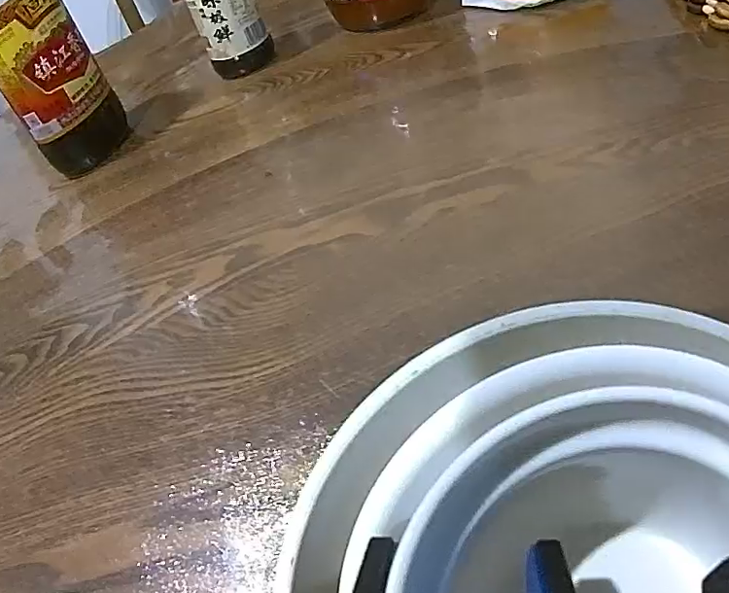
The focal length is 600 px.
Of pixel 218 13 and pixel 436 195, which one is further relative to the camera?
pixel 218 13

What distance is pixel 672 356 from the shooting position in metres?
0.111

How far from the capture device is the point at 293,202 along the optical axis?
11.27 inches

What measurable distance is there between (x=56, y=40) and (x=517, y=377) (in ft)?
1.137

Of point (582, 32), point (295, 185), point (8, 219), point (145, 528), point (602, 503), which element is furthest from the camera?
point (8, 219)

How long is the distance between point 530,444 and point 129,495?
0.168m

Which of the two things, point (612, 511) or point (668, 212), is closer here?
point (612, 511)

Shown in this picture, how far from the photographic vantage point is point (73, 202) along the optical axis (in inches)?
14.20

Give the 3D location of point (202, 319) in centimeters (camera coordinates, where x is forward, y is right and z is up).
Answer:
(25.4, -7.1, -0.8)

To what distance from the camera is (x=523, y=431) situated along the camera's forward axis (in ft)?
0.346

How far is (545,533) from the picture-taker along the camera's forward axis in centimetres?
11.4

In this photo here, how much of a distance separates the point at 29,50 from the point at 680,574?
40.2 cm

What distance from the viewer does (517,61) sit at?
12.65 inches

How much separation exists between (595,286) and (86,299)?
245mm

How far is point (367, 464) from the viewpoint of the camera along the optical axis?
0.130 metres

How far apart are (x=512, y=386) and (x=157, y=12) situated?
1308 mm

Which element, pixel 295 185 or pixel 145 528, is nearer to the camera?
pixel 145 528

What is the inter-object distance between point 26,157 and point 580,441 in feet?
1.643

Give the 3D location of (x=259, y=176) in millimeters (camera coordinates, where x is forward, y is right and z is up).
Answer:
(308, -56, 64)

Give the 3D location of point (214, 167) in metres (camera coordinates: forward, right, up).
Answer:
(0.327, -0.086, 0.074)

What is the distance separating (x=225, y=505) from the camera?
0.641ft

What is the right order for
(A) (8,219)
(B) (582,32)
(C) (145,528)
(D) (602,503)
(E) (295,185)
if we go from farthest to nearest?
(A) (8,219) → (B) (582,32) → (E) (295,185) → (C) (145,528) → (D) (602,503)

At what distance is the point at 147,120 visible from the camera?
39.9 cm
